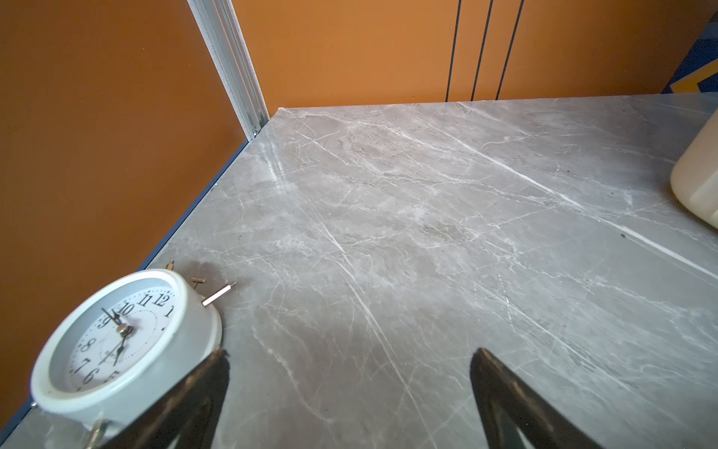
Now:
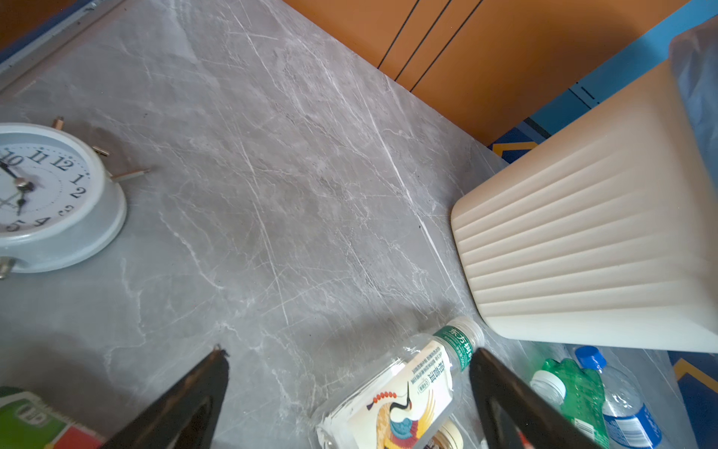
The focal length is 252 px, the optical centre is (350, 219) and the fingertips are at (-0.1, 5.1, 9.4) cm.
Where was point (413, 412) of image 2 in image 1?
out of view
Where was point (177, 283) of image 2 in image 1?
[274, 423]
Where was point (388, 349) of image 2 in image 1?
out of view
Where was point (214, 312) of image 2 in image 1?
out of view
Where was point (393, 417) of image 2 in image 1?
out of view
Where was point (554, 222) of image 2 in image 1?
out of view
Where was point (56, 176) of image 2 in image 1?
[154, 314]
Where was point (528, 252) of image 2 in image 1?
out of view
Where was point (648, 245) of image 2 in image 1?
out of view
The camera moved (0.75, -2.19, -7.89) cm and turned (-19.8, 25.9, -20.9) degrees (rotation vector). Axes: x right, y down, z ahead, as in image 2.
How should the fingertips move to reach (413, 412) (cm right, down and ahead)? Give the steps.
In image 1: out of view, so can't triangulate
Estimated depth: about 19.0 cm
Right of the camera: about 4.8 cm
Down from the camera: about 13.6 cm
From the fingertips = (right, down, depth) - fingertips = (4.8, 13.6, 19.0) - (-0.1, 5.1, 9.4) = (4.9, 8.5, 9.6) cm
Would closing now pinch that exact spot? no
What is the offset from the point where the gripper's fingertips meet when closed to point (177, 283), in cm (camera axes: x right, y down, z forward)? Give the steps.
In image 1: (274, 423)
Lens distortion: small
Without the rotation = (274, 423) rotated by (19.8, -25.9, 20.9) degrees = (84, 285)
Parallax in x = 84 - 177 = -93 px
Pixels from centre = 84 - 350 = -266 px
Depth = (focal length * move right - pixels from centre * move ahead) / parallax = (252 * 0.75 - (-266) * (-7.89)) / (-93) = (189 - 2098.74) / (-93) = -1909.74 / (-93) = 20.5 cm
Right of the camera: about -14.1 cm
Down from the camera: about 4.8 cm
From the fingertips = (right, down, depth) - fingertips = (-14.1, 4.8, 20.5) - (-0.1, 5.1, 9.4) = (-14.0, -0.3, 11.1) cm
Would closing now pinch that exact spot? no
